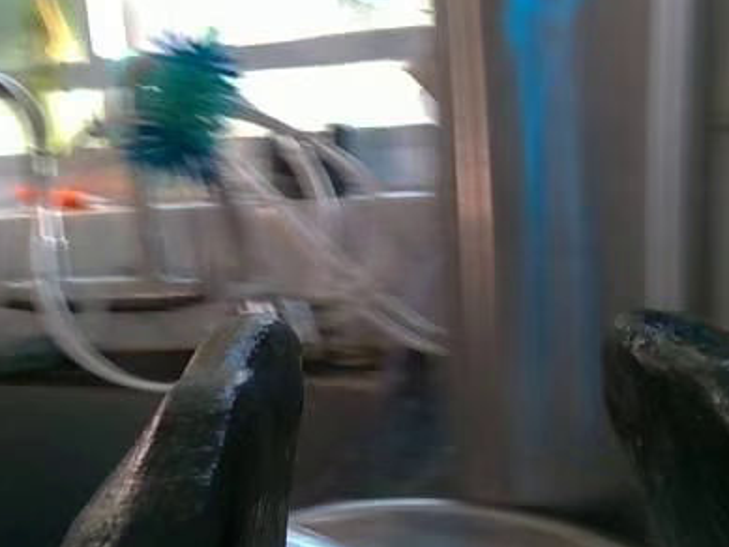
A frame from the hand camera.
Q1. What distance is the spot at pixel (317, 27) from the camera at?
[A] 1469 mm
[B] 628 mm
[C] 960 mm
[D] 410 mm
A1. [B] 628 mm

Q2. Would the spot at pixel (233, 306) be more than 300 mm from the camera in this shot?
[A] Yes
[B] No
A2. [A] Yes

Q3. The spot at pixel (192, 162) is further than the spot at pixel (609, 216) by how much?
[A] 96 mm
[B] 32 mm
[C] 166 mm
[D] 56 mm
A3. [C] 166 mm

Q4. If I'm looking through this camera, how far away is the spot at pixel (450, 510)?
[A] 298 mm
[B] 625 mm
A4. [A] 298 mm

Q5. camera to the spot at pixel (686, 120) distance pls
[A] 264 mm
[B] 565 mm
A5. [A] 264 mm

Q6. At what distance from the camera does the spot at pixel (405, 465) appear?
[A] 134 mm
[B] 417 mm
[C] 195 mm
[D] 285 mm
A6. [B] 417 mm

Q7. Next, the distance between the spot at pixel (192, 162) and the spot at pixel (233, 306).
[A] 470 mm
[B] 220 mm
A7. [B] 220 mm

